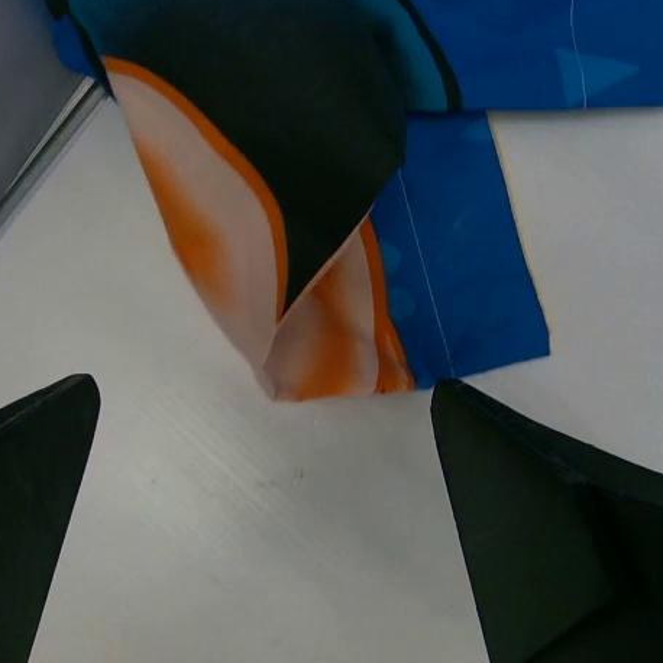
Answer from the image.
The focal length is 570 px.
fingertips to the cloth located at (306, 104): 8.7cm.
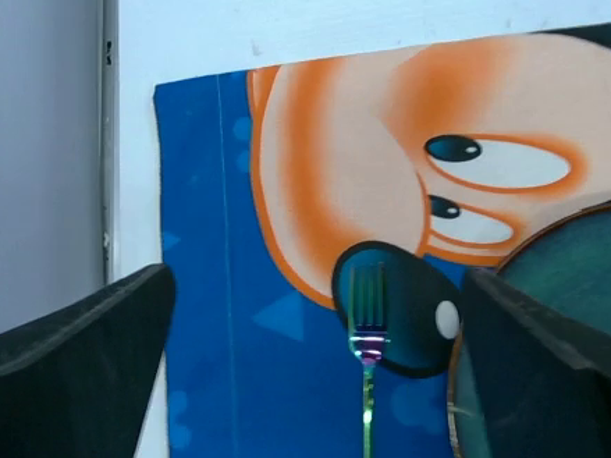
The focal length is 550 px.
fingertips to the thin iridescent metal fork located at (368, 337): 18.3cm.
